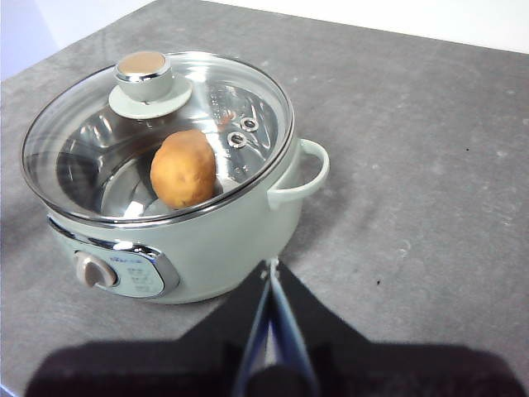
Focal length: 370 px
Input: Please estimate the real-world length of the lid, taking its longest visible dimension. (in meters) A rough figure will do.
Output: 0.23
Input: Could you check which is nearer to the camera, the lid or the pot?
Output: pot
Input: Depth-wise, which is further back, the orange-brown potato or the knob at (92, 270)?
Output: orange-brown potato
